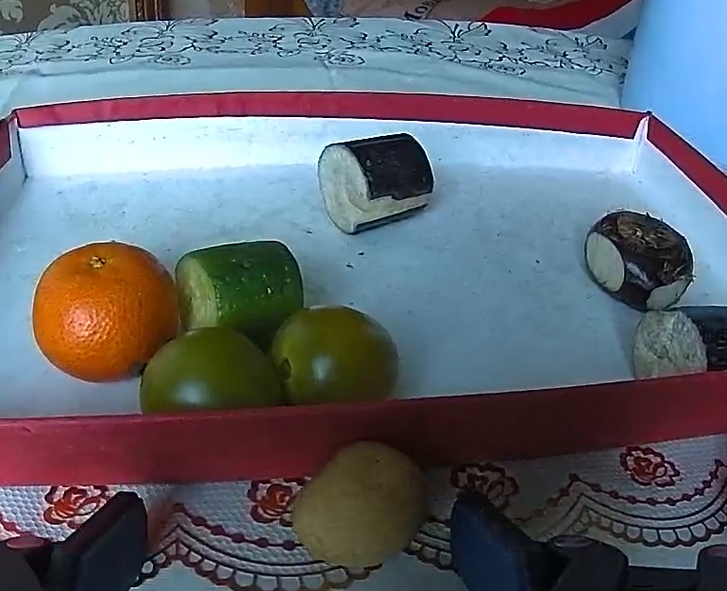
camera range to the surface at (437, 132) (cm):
33
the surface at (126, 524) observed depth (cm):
12
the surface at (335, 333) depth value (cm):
18
